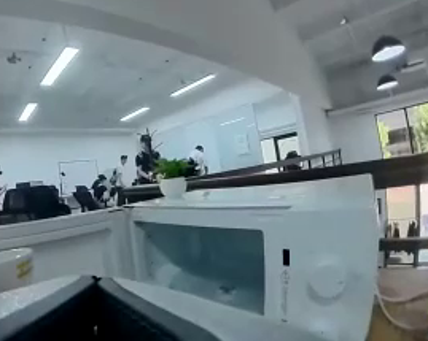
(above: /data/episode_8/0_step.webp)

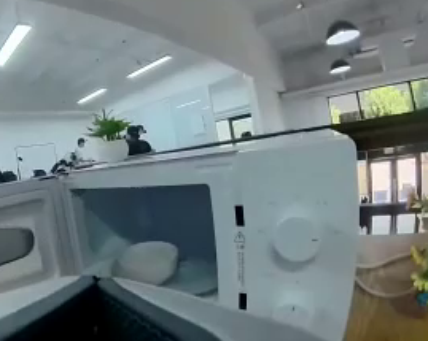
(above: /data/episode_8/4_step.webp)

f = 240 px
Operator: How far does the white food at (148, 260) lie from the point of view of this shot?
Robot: approx. 37.6 cm
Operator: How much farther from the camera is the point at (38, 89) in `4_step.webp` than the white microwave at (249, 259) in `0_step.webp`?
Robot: 332.7 cm
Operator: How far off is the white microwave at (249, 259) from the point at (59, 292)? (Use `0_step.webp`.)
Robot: approx. 57.7 cm
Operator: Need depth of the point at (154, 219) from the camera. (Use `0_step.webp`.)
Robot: approx. 45.1 cm
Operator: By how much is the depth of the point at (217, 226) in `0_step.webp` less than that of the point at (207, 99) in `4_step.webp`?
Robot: 455.8 cm
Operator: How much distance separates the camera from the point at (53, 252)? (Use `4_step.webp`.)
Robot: approx. 35.1 cm
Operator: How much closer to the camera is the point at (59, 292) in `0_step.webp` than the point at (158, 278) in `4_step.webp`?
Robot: 28.6 cm
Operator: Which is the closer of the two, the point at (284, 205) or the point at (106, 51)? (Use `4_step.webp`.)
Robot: the point at (284, 205)
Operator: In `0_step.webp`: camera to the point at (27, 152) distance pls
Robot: approx. 380.7 cm
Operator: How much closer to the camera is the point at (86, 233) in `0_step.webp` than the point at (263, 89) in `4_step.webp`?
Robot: 459.6 cm
